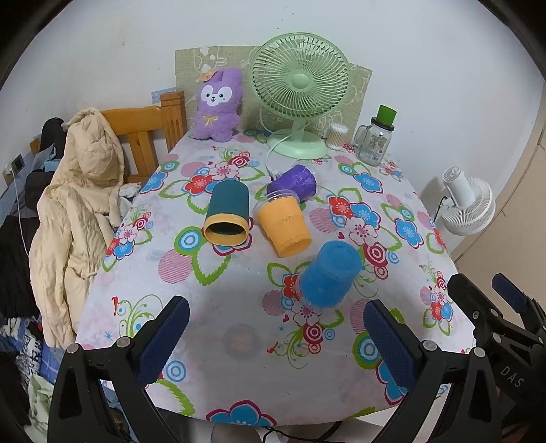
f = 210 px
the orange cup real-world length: 10 cm
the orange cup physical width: 6 cm
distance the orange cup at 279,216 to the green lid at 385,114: 46 cm
